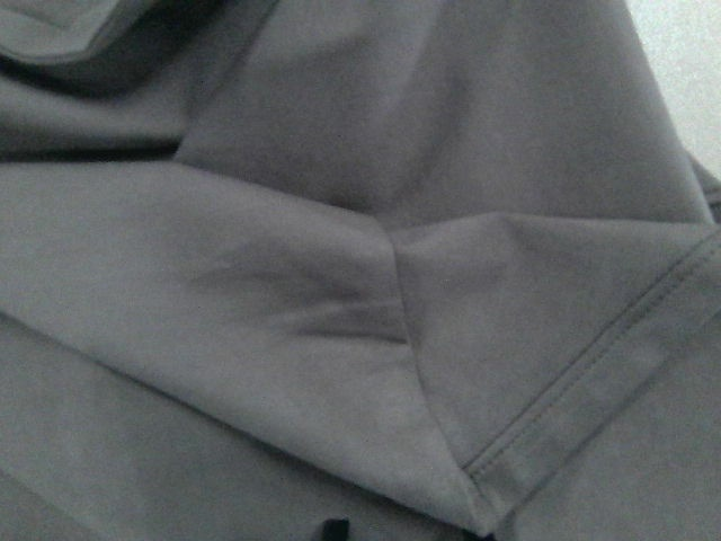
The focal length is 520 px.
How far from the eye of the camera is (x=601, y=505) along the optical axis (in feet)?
0.501

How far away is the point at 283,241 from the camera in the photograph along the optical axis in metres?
0.145

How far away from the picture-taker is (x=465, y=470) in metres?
0.153

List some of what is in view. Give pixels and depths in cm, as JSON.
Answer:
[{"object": "stitched hem", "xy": [597, 383], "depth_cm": 14.9}]

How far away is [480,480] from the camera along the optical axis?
0.495ft

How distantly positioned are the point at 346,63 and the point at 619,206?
0.291 ft

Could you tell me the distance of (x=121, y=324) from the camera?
14.8 cm

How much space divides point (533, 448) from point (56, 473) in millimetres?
141

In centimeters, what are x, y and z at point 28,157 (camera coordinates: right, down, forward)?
(-9.9, -3.3, 15.5)

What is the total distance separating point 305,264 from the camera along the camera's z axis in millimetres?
147

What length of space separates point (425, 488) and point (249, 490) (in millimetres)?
51

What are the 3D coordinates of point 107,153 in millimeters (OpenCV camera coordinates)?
(-74, -34, 152)

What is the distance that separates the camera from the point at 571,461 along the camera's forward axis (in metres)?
0.153

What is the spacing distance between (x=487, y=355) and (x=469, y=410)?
1.7 centimetres

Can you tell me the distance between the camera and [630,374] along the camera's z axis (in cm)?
14.9
